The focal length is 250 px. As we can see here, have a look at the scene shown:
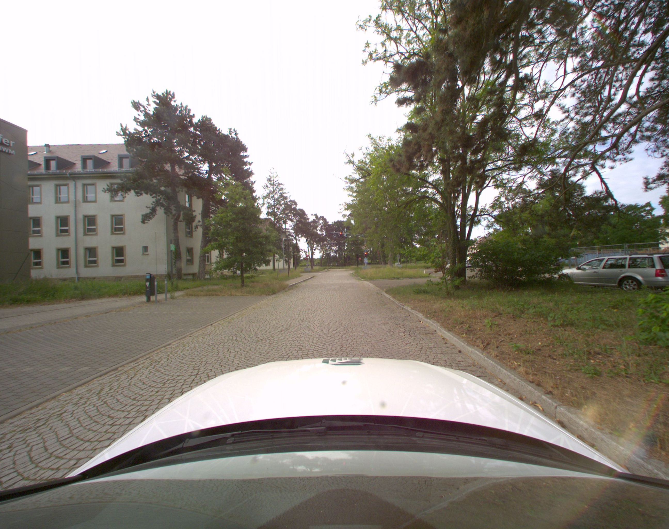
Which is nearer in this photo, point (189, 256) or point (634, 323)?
point (634, 323)

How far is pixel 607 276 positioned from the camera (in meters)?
9.98

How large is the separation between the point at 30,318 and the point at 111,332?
463 cm

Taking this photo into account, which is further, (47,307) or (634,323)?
(47,307)

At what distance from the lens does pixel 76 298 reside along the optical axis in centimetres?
1264

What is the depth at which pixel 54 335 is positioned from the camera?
6.51 meters

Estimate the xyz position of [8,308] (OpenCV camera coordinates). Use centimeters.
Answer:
(-1366, 185, 1035)

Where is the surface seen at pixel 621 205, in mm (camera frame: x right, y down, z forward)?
(9565, -1923, 8495)

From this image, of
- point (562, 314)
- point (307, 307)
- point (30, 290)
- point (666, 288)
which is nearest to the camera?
point (666, 288)

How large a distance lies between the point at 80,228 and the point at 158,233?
8.50 meters

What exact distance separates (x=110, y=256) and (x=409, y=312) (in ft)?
109

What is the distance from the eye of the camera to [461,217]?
40.1 ft

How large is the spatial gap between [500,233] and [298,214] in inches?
2052

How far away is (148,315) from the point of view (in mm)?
9074

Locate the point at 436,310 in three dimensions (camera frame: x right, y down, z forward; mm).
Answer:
(2694, 1302, 6935)

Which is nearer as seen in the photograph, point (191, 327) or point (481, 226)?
point (191, 327)

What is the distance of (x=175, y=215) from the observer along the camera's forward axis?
24.2 metres

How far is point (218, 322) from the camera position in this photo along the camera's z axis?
7729 millimetres

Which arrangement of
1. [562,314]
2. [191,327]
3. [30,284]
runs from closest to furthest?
[562,314], [191,327], [30,284]

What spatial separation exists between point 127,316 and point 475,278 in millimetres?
13999

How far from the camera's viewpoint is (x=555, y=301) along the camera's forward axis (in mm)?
6585

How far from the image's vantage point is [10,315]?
29.5 ft

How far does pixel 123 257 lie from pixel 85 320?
1241 inches
